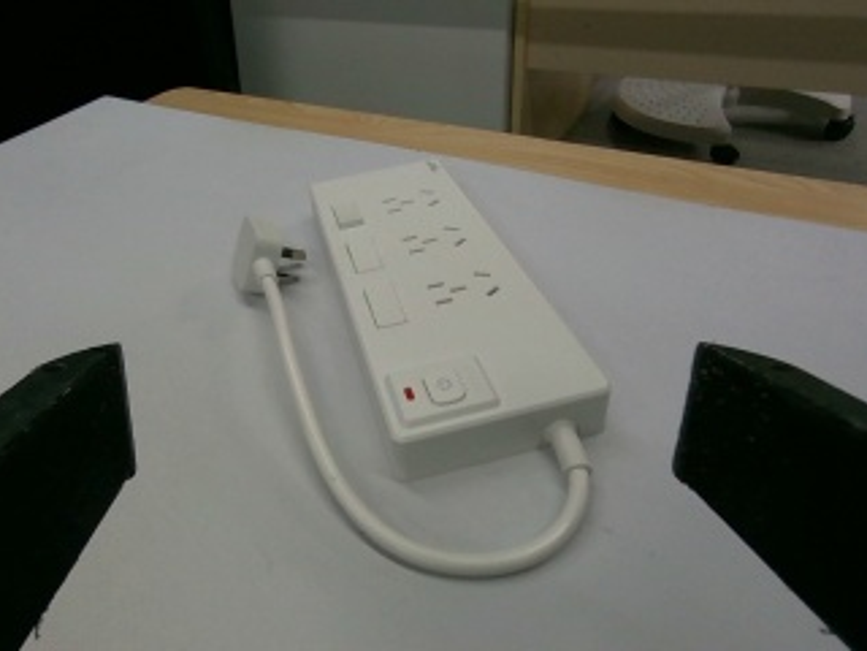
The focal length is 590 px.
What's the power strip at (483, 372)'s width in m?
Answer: 0.085
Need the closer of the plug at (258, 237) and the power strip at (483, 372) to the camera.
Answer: power strip
